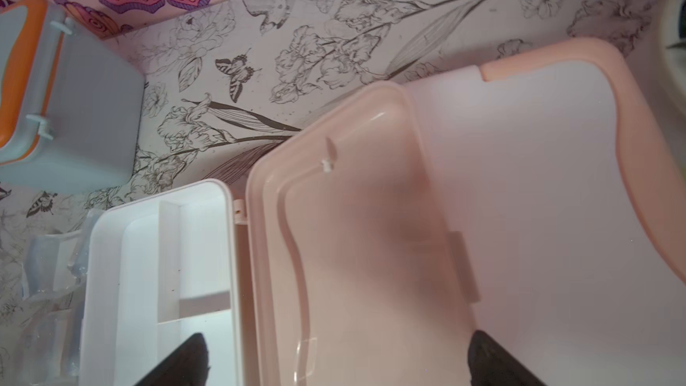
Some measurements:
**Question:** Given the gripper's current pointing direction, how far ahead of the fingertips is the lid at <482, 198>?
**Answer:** Around 3.2 inches

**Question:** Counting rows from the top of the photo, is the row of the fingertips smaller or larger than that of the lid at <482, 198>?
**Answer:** Larger

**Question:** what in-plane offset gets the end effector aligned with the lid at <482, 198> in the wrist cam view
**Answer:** Right 3.4 inches; up 0.6 inches

